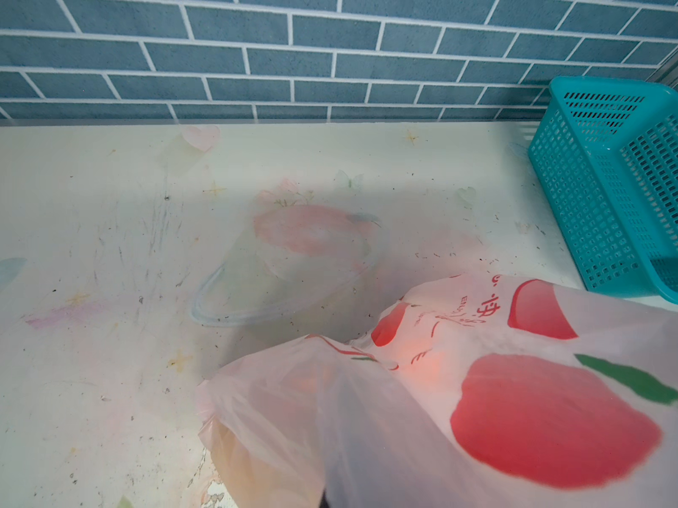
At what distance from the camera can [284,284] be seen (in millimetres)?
370

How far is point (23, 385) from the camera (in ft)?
0.980

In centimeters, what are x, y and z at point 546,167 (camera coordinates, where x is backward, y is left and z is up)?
(-47.0, -34.9, 13.5)

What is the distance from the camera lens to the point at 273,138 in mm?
467

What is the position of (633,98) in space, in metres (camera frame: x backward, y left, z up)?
(-0.482, -0.506, 0.248)

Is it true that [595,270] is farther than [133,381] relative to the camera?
Yes

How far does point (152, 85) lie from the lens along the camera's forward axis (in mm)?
440

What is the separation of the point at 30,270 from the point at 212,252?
196 millimetres

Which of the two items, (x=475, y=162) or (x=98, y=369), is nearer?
(x=98, y=369)

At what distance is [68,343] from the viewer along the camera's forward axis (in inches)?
12.56

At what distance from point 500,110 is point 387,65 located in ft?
0.868

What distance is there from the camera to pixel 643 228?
47.9 centimetres

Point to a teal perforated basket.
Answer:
(644, 189)

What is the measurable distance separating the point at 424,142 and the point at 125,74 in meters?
0.447

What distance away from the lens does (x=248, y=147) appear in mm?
455

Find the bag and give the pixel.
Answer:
[530, 396]

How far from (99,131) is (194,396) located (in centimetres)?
38.0

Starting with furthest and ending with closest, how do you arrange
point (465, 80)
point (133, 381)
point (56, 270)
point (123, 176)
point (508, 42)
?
point (465, 80)
point (508, 42)
point (123, 176)
point (56, 270)
point (133, 381)

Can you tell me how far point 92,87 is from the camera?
0.431 meters
